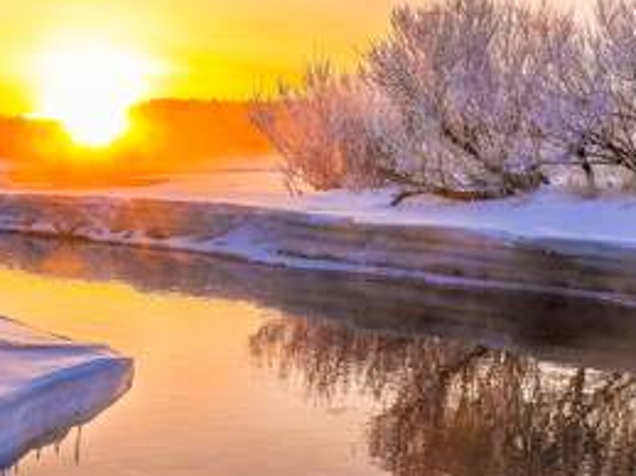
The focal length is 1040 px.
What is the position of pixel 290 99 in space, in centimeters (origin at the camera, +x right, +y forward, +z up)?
(-78, 2942, 395)

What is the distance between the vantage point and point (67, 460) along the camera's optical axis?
24.8 ft

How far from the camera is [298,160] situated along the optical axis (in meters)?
29.2

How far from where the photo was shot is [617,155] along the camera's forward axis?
23.5 m

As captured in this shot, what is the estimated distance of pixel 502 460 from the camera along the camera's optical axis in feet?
27.0

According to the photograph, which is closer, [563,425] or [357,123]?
[563,425]

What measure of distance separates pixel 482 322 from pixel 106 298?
18.2 ft

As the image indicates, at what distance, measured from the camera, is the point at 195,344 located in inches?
483

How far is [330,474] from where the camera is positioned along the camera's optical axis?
7.60 metres

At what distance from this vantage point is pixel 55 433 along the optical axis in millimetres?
7769

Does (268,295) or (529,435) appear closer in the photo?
(529,435)

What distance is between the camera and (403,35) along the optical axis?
24851 mm

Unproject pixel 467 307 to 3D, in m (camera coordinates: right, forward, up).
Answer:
(2.21, 15.90, -1.03)

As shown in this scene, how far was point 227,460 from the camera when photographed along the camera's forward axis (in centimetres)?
781

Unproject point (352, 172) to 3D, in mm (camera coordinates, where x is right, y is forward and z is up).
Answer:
(879, 27422, 1720)

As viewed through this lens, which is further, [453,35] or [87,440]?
[453,35]

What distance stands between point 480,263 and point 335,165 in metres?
10.4

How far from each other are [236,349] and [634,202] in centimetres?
1072

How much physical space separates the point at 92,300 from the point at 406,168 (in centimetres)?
1109

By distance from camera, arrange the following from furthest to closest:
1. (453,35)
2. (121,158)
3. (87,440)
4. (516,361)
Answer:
(121,158), (453,35), (516,361), (87,440)

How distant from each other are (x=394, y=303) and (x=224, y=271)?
4.37 m

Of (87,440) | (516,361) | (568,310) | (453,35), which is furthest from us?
(453,35)

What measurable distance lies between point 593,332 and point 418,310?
102 inches
